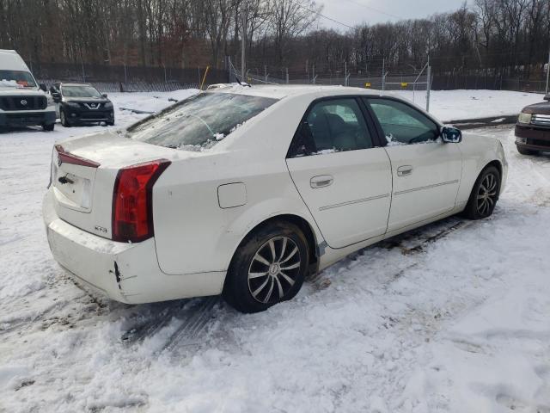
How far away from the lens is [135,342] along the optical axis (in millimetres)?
2838

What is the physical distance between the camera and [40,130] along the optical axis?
14.4 m

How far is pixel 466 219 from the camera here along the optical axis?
17.3 feet

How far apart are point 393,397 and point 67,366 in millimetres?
1902

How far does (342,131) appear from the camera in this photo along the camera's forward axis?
3.66 metres

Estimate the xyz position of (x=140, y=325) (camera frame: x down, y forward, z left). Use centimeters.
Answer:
(83, 303, 93)

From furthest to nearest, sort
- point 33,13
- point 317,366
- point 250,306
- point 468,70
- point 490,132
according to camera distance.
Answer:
point 468,70, point 33,13, point 490,132, point 250,306, point 317,366

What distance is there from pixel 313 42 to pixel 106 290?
71029 millimetres

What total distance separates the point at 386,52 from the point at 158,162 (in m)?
75.6

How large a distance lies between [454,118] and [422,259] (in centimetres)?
1764

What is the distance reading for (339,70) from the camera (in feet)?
174

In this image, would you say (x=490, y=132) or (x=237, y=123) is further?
(x=490, y=132)

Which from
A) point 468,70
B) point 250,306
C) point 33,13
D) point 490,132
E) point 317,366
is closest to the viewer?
point 317,366

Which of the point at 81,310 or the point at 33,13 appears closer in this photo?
the point at 81,310

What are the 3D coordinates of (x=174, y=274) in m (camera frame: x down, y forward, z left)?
(0.43, 2.72, 0.63)

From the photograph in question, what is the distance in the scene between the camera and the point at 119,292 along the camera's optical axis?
8.64ft

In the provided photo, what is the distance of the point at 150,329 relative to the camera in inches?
118

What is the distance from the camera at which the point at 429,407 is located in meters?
2.34

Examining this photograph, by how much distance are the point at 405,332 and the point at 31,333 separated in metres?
2.53

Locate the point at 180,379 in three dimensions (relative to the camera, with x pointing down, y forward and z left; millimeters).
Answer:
(987, 2502, 539)

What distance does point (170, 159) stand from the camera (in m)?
2.71

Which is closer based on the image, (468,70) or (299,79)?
(299,79)

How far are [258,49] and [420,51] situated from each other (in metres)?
27.5
